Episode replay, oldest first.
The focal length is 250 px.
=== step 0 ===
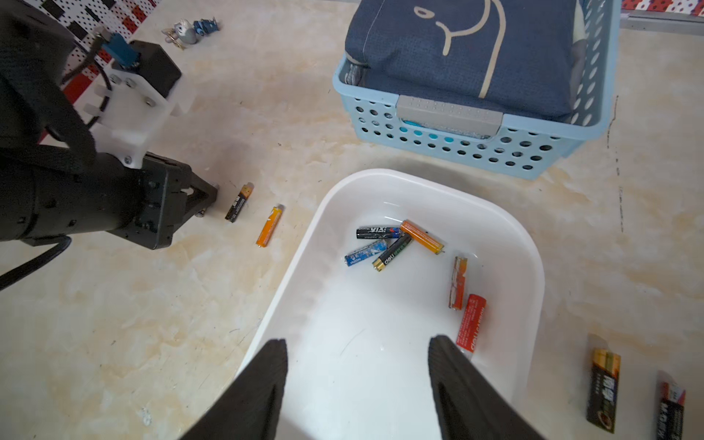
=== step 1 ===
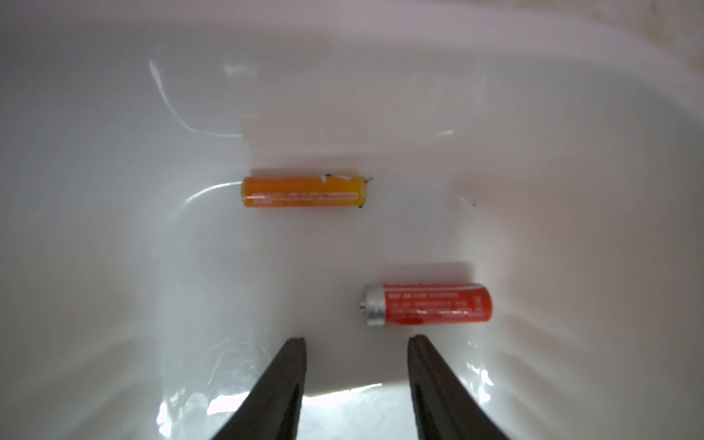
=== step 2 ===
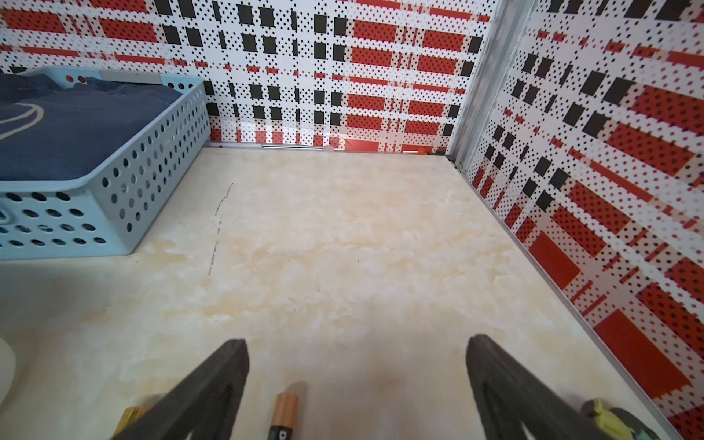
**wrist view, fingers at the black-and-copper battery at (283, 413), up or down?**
Down.

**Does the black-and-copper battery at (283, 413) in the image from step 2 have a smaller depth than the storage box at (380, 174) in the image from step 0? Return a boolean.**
True

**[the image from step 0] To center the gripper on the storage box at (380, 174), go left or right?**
Right.

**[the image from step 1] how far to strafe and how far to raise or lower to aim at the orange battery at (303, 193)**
0.8 inches to the left, 2.2 inches up.

